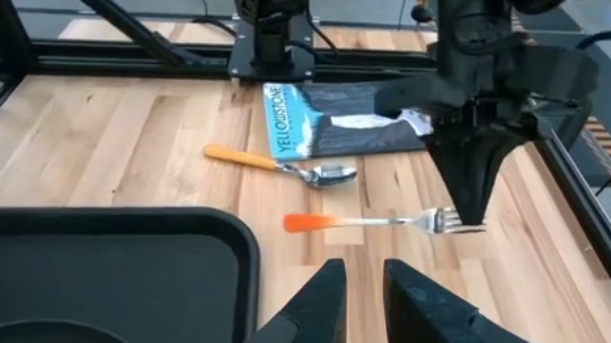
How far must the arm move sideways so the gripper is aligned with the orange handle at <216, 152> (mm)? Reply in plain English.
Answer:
For the fingers to line up with the orange handle at <216, 152>, the hand should shift 148 mm left.
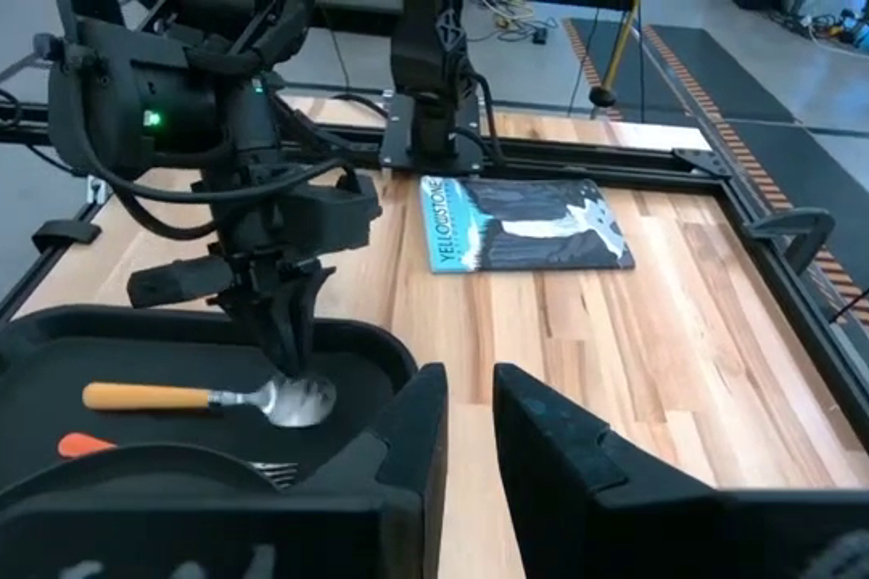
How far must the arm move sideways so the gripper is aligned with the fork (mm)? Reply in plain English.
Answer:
For the fingers to line up with the fork, the hand should shift 260 mm left.
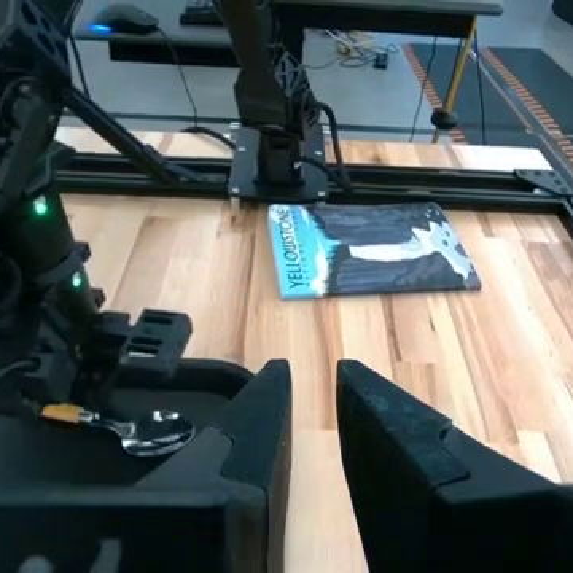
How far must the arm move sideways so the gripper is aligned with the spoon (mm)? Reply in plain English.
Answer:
For the fingers to line up with the spoon, the hand should shift 101 mm left.
